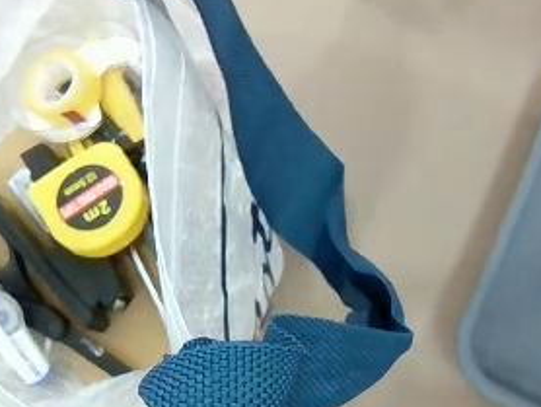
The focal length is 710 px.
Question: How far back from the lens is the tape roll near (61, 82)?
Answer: 42.3 centimetres

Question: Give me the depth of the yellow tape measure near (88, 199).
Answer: 38.2 centimetres

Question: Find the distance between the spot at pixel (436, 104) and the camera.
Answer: 43.1 centimetres

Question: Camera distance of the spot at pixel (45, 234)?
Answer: 41.2 centimetres

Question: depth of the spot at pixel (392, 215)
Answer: 41.9 centimetres

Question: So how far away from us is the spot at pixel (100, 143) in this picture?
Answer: 40.7 centimetres

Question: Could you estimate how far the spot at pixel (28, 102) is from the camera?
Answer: 41.8 centimetres

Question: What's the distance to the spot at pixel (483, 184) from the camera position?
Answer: 41.4 centimetres

